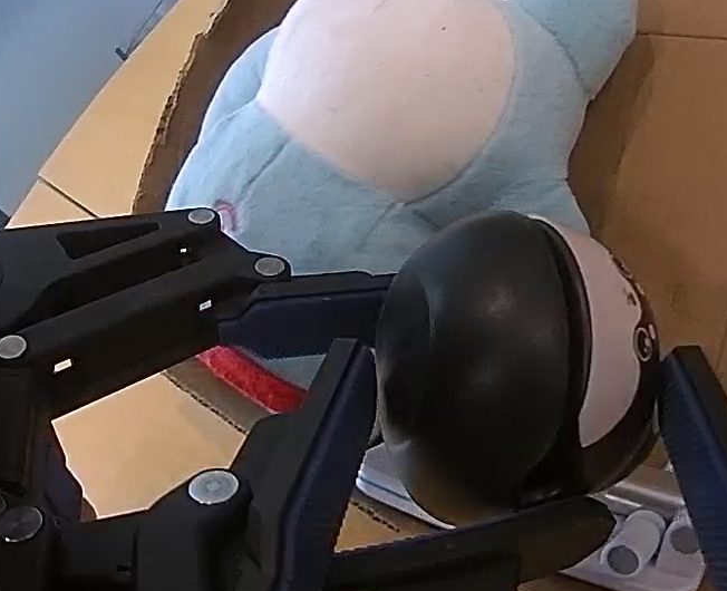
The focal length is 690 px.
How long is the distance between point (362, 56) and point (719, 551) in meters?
0.174

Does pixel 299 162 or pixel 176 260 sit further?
pixel 299 162

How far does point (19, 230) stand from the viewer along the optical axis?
0.152 meters

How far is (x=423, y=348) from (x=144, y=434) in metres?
0.323

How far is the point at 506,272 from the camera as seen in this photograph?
0.098m

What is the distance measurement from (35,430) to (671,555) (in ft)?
0.467

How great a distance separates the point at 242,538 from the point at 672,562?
0.389 ft

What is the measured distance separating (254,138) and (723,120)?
16.0cm

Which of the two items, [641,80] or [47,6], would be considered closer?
[641,80]

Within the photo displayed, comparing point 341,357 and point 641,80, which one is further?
point 641,80

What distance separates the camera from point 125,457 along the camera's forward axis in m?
0.385

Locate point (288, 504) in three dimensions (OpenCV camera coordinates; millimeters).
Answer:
(-10, 26, 83)

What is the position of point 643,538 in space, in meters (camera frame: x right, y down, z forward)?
(0.066, 0.064, 0.155)

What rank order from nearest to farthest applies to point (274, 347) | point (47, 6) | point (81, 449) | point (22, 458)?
1. point (22, 458)
2. point (274, 347)
3. point (81, 449)
4. point (47, 6)

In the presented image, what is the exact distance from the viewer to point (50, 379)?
0.121m

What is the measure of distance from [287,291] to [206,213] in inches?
1.45

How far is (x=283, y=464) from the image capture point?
0.089 meters

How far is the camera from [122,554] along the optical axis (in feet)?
0.263

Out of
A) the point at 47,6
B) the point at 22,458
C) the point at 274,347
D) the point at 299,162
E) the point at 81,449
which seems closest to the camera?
the point at 22,458

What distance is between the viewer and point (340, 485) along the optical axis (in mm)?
99

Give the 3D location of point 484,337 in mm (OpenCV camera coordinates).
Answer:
(17, 6, 96)

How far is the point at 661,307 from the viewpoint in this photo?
0.217 meters

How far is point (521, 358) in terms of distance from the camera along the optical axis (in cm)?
9.5
